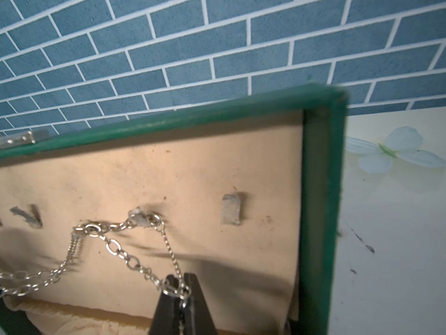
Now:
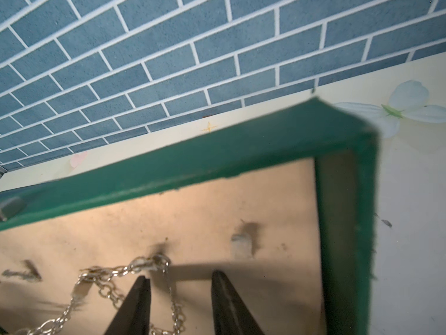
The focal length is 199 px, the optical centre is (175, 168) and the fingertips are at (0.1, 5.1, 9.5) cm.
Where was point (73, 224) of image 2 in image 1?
[83, 170]
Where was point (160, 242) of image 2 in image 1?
[159, 201]
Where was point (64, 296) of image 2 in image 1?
[62, 250]
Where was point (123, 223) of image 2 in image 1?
[128, 177]
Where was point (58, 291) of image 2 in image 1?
[56, 243]
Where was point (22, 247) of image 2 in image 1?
[31, 189]
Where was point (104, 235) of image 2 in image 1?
[109, 187]
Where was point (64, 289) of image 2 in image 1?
[62, 242]
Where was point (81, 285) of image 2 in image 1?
[79, 237]
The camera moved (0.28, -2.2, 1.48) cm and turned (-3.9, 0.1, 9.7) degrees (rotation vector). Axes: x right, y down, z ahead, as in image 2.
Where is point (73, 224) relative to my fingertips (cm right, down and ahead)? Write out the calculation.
Match in image 1: (83, 170)
Lens distortion: small
Without the rotation = (83, 170) rotated by (3.9, -0.1, -9.7) degrees = (83, 172)
Parallax in y = 172 − 224 = -52 px
Pixels from centre = 172 − 168 = 4 px
Depth = (focal length × move down − pixels from centre × move ahead) / parallax = (199 × (-2.2) − 4 × 1.48) / (-52) = (-437.8 − 5.92) / (-52) = -443.72 / (-52) = 8.5 cm
Right of the camera ≈ -4.4 cm
Down from the camera ≈ 2.2 cm
Offset = (right, down, depth) − fingertips = (-4.4, 2.2, 8.5) − (0.1, 5.1, 9.5) = (-4.5, -2.9, -1.0) cm
Between the fingers? no
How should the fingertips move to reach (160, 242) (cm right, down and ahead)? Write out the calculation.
Match in image 1: (159, 201)
Lens distortion: small
Without the rotation = (159, 201) rotated by (3.9, -0.1, -9.7) degrees = (163, 190)
Parallax in y = 190 − 242 = -52 px
Pixels from centre = 190 − 168 = 22 px
Depth = (focal length × move down − pixels from centre × move ahead) / parallax = (199 × (-2.2) − 22 × 1.48) / (-52) = (-437.8 − 32.56) / (-52) = -470.36 / (-52) = 9.0 cm
Right of the camera ≈ -0.7 cm
Down from the camera ≈ 3.2 cm
Offset = (right, down, depth) − fingertips = (-0.7, 3.2, 9.0) − (0.1, 5.1, 9.5) = (-0.8, -1.9, -0.5) cm
Between the fingers? no
